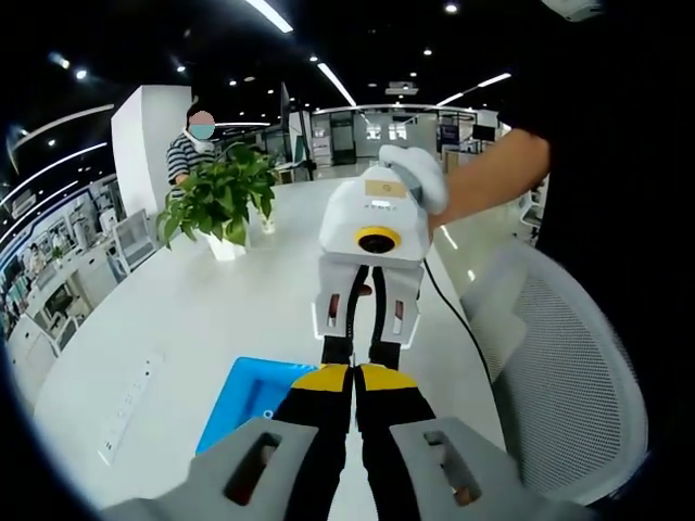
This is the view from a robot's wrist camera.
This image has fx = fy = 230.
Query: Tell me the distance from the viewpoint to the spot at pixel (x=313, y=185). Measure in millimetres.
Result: About 1575 mm.
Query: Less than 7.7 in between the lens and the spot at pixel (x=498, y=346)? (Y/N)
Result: N.
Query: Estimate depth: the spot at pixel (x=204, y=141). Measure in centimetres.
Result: About 102.5 cm.
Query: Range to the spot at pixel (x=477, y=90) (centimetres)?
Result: About 370.2 cm.
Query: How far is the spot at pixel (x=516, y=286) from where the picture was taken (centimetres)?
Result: About 29.7 cm.
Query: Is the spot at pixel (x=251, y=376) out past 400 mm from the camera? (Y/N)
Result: N.
